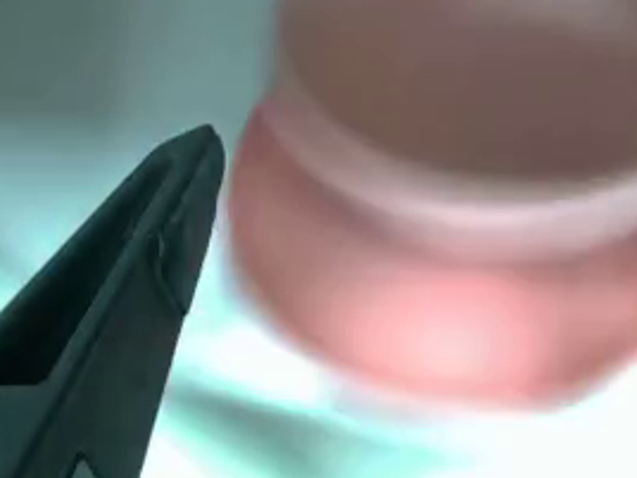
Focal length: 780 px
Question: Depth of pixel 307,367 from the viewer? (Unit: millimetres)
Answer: 242 millimetres

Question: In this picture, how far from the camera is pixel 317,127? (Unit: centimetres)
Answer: 19.8 centimetres

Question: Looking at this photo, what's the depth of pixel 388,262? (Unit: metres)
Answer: 0.232 metres

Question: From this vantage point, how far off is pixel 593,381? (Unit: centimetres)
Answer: 20.3 centimetres

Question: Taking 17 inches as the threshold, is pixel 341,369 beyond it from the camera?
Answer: No

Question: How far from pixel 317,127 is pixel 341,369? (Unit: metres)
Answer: 0.075 metres

